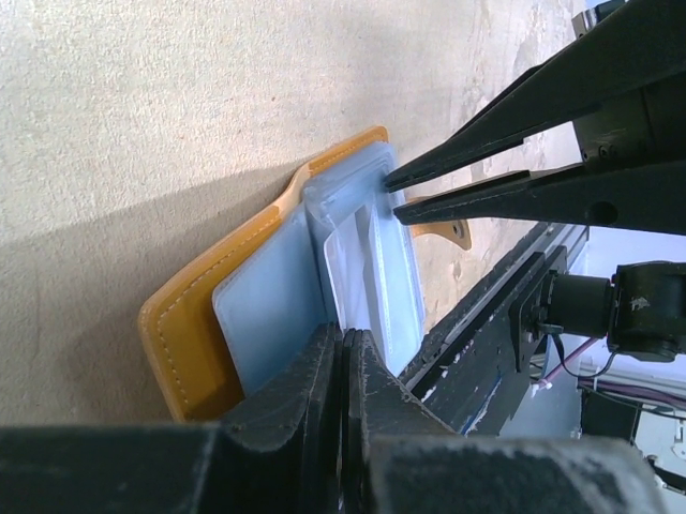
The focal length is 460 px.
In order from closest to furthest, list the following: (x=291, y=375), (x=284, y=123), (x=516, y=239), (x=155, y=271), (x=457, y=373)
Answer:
(x=291, y=375)
(x=155, y=271)
(x=284, y=123)
(x=457, y=373)
(x=516, y=239)

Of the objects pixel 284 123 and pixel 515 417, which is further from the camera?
pixel 515 417

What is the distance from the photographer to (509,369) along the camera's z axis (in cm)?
41.2

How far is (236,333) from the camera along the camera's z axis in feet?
0.386

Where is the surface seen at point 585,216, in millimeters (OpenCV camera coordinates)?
(73, -12, 133)

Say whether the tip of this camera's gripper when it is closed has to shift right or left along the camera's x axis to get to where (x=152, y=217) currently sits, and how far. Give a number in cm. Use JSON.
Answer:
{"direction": "left", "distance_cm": 5.4}

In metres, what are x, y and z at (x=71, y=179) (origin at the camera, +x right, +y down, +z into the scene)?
(-0.065, -0.019, 0.113)

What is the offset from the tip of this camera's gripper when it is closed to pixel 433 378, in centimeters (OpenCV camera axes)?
(5.8, 5.3, 14.5)

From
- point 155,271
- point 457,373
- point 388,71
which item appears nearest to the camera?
point 155,271

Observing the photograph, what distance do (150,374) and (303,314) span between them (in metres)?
0.047

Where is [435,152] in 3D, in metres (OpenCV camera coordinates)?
(0.033, -0.037, 0.162)

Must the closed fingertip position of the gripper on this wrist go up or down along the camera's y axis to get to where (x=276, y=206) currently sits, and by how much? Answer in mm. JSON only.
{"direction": "up", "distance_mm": 41}

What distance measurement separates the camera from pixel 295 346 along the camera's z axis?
0.446ft

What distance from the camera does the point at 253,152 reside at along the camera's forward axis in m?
0.157

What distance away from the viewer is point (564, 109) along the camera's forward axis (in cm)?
12.7

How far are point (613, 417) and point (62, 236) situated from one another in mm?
913

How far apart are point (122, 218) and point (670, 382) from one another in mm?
841

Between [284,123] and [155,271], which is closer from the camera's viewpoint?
[155,271]

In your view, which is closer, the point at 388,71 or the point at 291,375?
the point at 291,375

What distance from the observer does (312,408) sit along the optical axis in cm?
8.2

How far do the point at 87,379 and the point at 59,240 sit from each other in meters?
0.036

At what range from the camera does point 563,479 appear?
30mm

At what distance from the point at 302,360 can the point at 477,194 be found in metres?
0.088

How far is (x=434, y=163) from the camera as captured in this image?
164 millimetres

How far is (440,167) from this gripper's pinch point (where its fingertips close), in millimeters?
69

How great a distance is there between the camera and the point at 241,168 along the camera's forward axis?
0.506 ft

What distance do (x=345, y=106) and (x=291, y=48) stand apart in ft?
0.122
